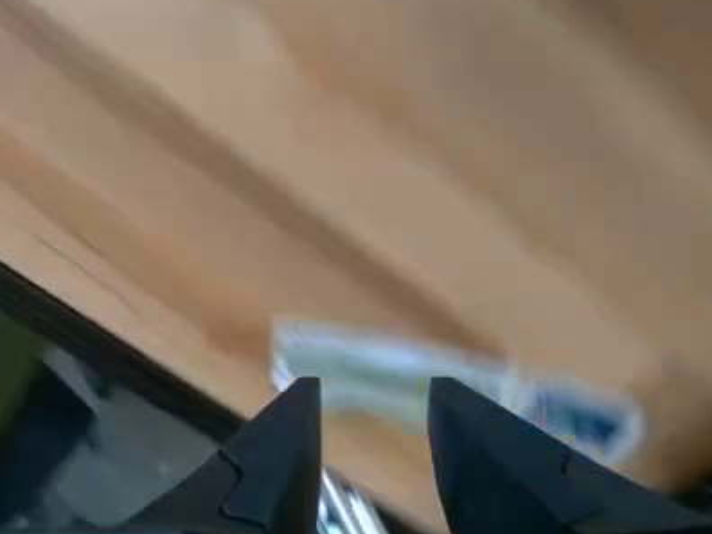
Operator: In the camera image, which way does the gripper travel when it goes straight from the strip at (369, 371) over to the square at (578, 416): left or right?
A: left B: right
Robot: B
Operator: If I tell you to grab whichever is farther right in the image, which do you take, the square at (578, 416) or the strip at (369, 371)?
A: the strip B: the square
Robot: B
